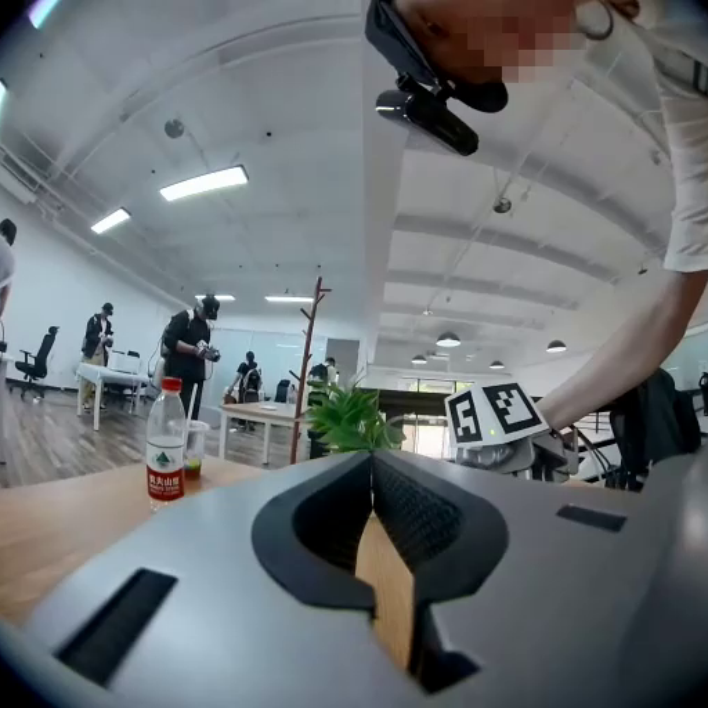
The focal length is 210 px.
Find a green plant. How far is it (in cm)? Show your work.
Position in the image: (350, 416)
Edge pixels: (306, 418), (385, 418)
Size in pixels = 385 - 306 = 79 px
Real size ≈ 16.5 cm
Distance from the camera = focal length * real size / size in pixels = 210 * 16.5 / 79 = 43.9 cm
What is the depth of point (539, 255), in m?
3.242
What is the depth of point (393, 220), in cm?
135.1
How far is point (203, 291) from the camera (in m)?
5.630
